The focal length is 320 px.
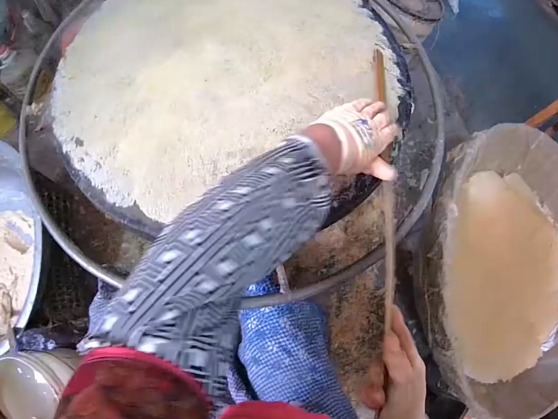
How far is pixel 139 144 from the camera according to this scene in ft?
1.428

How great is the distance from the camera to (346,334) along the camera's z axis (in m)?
0.913

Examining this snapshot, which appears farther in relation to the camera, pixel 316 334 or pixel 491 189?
pixel 491 189

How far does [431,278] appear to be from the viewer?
0.566 metres

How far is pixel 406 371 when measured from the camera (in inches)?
12.38

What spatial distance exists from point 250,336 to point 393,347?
0.757 feet

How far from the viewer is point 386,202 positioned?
101.0 centimetres

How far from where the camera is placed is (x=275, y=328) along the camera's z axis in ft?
1.521

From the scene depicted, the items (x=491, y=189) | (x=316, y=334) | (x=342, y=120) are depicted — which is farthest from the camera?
(x=491, y=189)

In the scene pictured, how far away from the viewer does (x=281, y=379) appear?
0.423 m

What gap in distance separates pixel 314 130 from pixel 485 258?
656mm

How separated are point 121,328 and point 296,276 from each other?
0.803 meters

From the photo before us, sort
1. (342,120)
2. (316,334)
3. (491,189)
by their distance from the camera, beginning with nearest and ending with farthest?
(342,120) < (316,334) < (491,189)

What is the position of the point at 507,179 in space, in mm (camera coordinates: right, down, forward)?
(658, -95, 749)

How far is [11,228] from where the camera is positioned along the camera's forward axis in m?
0.640

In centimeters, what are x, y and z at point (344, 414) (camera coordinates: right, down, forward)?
(10.2, 30.0, 39.8)

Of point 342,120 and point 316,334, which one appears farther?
point 316,334

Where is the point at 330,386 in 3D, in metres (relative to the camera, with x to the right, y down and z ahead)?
(0.080, 0.262, 0.424)

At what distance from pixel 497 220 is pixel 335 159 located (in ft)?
2.150

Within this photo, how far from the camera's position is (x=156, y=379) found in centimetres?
14.5

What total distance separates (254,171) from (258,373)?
32.8 centimetres

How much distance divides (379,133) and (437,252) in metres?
0.285
